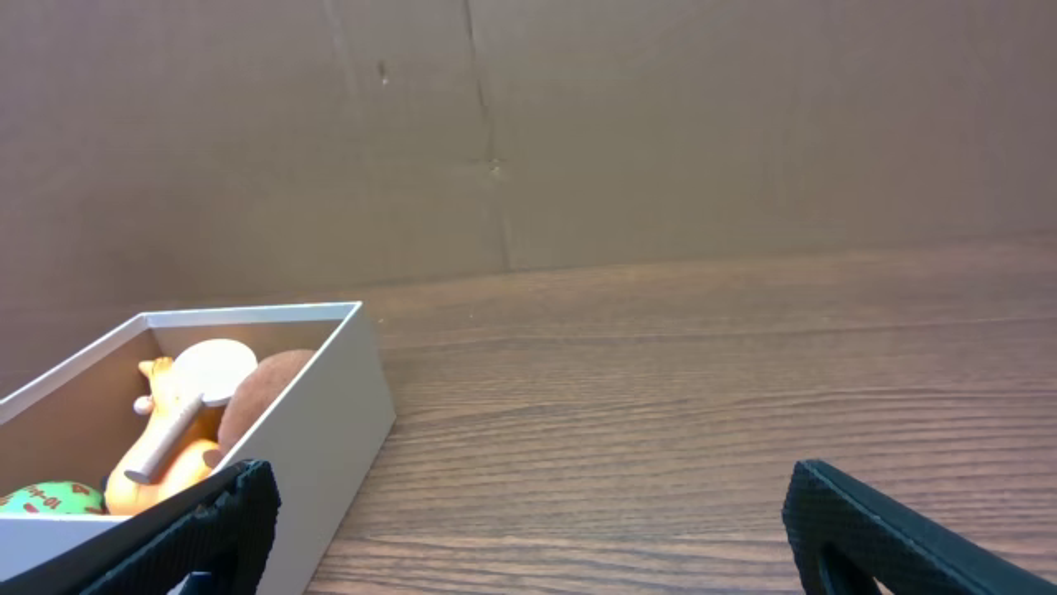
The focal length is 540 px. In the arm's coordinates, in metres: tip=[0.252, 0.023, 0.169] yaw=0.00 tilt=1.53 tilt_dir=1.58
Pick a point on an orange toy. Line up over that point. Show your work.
Orange toy: pixel (170, 407)
Going straight down, the gripper lands: below the picture
Error right in the picture ≈ -0.245 m
Error up in the picture ≈ 0.202 m
Picture right, in the arm's axes = (cos(yaw), sin(yaw)) = (cos(0.00), sin(0.00)) = (1.000, 0.000)
Picture up, in the arm's axes = (-sin(yaw), cos(yaw)) = (0.000, 1.000)
Move = error right × picture right + error up × picture up = -0.245 × (1.000, 0.000) + 0.202 × (0.000, 1.000) = (-0.245, 0.202) m
Goal = tip + move = (0.252, 0.023) + (-0.245, 0.202) = (0.007, 0.225) m
Length of the move = √((-0.245)² + 0.202²) = 0.318 m
Lined up before the move (within 0.02 m)? 0.318 ≥ 0.02, so no
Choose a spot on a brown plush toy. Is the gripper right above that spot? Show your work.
Brown plush toy: pixel (266, 382)
Going straight down, the gripper lands: below the picture
Error right in the picture ≈ -0.169 m
Error up in the picture ≈ 0.192 m
Picture right, in the arm's axes = (cos(yaw), sin(yaw)) = (cos(0.00), sin(0.00)) = (1.000, 0.000)
Picture up, in the arm's axes = (-sin(yaw), cos(yaw)) = (0.000, 1.000)
Move = error right × picture right + error up × picture up = -0.169 × (1.000, 0.000) + 0.192 × (0.000, 1.000) = (-0.169, 0.192) m
Goal = tip + move = (0.252, 0.023) + (-0.169, 0.192) = (0.083, 0.215) m
Length of the move = √((-0.169)² + 0.192²) = 0.256 m
Lined up (within 0.02 m)? 0.256 ≥ 0.02, so no
